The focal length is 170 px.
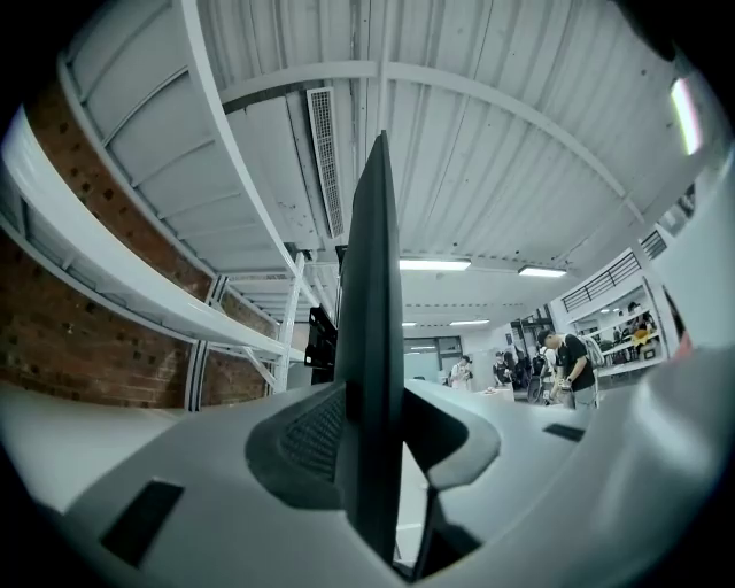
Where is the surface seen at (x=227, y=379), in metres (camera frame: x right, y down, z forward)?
(-1.093, 0.662, 1.057)

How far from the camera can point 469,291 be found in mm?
3266

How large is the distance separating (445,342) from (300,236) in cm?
514.8

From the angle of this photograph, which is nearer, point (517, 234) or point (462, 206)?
point (462, 206)

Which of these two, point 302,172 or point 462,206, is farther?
point 462,206

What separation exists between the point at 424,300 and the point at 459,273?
1128 mm

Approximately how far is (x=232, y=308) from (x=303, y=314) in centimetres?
64.3

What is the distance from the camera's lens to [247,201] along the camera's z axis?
504 millimetres

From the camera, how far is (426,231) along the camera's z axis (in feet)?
6.430

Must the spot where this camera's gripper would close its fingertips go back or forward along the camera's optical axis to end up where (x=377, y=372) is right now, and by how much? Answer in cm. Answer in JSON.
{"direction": "back", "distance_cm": 2.1}

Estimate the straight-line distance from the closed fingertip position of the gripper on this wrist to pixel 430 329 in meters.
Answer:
5.363

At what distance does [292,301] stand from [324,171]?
0.957 meters

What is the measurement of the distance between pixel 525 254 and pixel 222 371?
12.947 feet

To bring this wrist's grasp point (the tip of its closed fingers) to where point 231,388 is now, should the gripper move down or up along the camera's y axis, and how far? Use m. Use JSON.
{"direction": "down", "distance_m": 0.702}

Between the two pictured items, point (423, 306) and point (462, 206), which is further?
point (423, 306)

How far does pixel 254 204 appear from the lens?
51.8cm

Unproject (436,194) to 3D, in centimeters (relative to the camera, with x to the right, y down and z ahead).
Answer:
(68.8, -100.1, 151.1)

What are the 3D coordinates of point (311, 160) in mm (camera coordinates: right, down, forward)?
(-404, -979, 1033)

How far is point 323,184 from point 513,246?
8.576 ft

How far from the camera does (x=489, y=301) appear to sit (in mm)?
3697

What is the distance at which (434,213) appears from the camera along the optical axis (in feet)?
5.610

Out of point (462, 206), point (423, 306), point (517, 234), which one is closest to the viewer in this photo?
point (462, 206)

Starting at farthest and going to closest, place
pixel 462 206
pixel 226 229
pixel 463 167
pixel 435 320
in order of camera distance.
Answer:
pixel 435 320
pixel 462 206
pixel 463 167
pixel 226 229

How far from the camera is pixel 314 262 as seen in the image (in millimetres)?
1982

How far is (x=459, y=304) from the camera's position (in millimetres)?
3899

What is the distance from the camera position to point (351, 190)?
150.6cm

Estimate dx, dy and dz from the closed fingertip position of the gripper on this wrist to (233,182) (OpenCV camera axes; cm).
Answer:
(-45.2, -43.0, 31.7)
